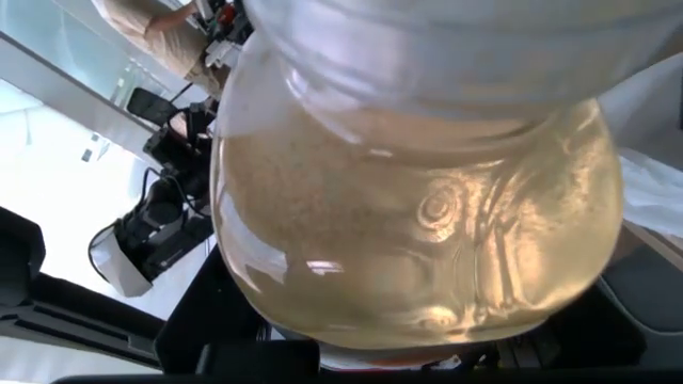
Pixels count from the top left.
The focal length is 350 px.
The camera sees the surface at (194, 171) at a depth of 70.7 centimeters.
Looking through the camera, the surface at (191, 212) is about 73.7 centimeters away.
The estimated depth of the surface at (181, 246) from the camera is 76.2 centimeters.
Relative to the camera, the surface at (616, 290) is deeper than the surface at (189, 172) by 24.7 centimeters.
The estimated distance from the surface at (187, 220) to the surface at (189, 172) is 11.0 centimeters.
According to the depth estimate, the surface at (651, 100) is 46.5 centimeters from the camera.
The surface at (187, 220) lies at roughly 74.2 centimeters from the camera.
